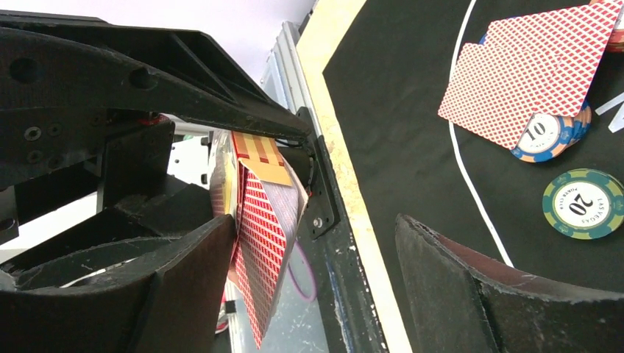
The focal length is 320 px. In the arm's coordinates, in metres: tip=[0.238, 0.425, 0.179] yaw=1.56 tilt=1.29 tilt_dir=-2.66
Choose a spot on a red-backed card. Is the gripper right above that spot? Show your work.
Red-backed card: at (499, 82)
Spot straight below the gripper: (313, 237)
Gap right in the picture: about 0.016 m
Gap up in the picture: about 0.112 m
Picture right, in the arm's axes = (cos(yaw), sin(yaw)) = (cos(1.56), sin(1.56)) = (0.011, 1.000)
Picture up, in the arm's axes = (-sin(yaw), cos(yaw)) = (-1.000, 0.011)
Move = gap right * picture right + gap up * picture up = 0.016 * (0.011, 1.000) + 0.112 * (-1.000, 0.011) = (-0.112, 0.017) m
Target = tip + move = (0.238, 0.425) + (-0.112, 0.017) = (0.126, 0.442) m
Distance to move = sqrt((-0.112)^2 + 0.017^2) = 0.113 m
Lined up (within 0.02 m)? 0.113 >= 0.02, so no
